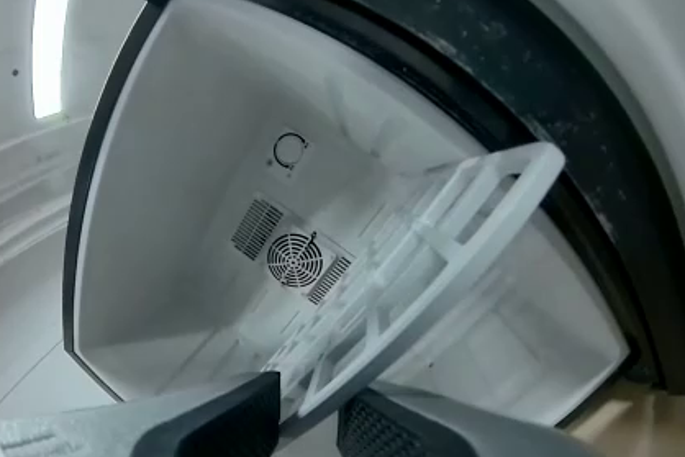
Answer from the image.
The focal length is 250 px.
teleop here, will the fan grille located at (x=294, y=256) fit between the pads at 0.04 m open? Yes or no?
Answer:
no
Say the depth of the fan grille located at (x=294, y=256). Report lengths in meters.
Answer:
0.352
